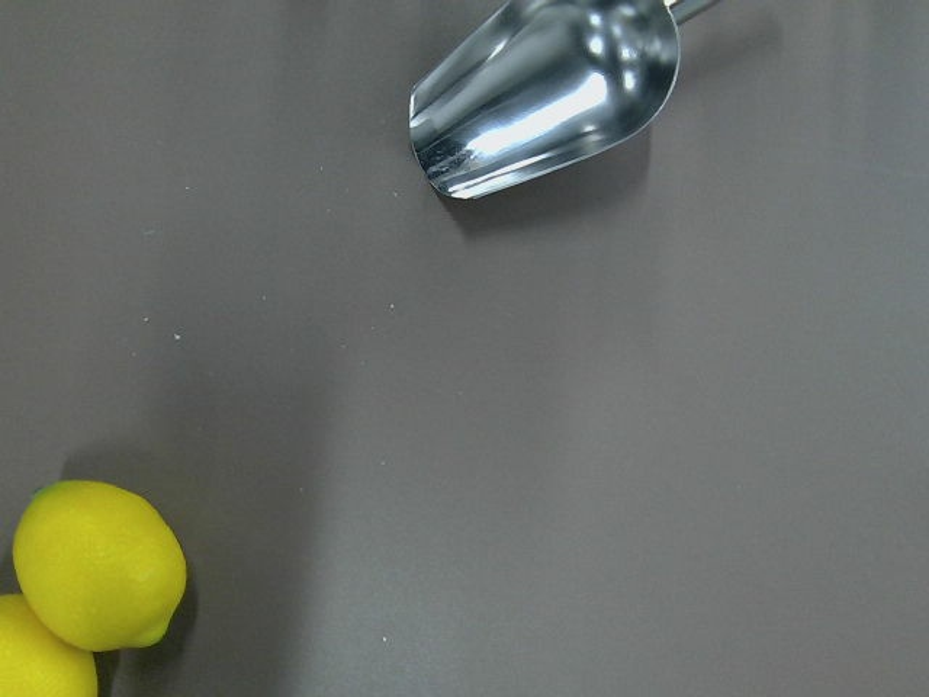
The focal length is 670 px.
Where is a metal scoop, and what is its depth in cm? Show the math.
Position in the image: (553, 102)
Edges: (410, 132), (677, 31)
Apparent size = sqrt((677 - 410)^2 + (132 - 31)^2) = 285 px
Real size ≈ 14.8 cm
Distance from the camera = focal length * real size / apparent size = 670 * 14.8 / 285 = 34.8 cm
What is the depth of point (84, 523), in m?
0.310
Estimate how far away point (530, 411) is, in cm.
37.6
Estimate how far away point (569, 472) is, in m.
0.375
